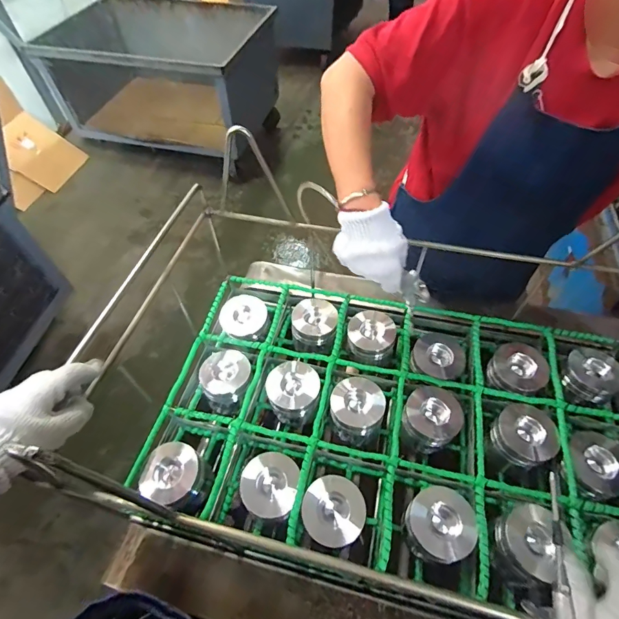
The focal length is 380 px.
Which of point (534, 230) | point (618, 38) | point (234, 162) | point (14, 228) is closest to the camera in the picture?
point (618, 38)

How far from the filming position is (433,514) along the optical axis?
563mm

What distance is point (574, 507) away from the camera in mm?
552

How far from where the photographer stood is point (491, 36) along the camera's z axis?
513mm

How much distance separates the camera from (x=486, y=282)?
80.5cm

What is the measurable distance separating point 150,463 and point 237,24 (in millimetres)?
2475

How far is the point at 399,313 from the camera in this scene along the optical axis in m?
0.78

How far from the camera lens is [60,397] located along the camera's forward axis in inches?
16.71

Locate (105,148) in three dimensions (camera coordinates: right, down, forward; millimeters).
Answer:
(-1291, -1016, 2416)

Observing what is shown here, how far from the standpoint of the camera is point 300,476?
1.937ft

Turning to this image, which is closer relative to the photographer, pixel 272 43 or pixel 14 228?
pixel 14 228

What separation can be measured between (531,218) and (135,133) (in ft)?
7.33

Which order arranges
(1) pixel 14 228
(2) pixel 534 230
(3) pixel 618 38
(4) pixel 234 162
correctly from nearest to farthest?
(3) pixel 618 38, (2) pixel 534 230, (1) pixel 14 228, (4) pixel 234 162

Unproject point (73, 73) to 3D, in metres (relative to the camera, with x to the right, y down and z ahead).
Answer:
(-1.287, -1.291, 2.087)

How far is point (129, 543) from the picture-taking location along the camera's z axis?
1.980 feet

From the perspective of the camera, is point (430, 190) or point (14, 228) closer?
point (430, 190)

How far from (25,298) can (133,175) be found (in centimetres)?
117.6

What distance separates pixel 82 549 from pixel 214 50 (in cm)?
262.4

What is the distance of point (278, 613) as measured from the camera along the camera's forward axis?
54.1 cm

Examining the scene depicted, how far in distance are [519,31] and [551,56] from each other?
0.05m

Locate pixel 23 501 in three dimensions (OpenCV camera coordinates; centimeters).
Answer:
(-97.6, 65.4, 130.3)

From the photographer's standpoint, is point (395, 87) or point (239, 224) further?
point (239, 224)

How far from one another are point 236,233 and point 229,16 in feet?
4.53
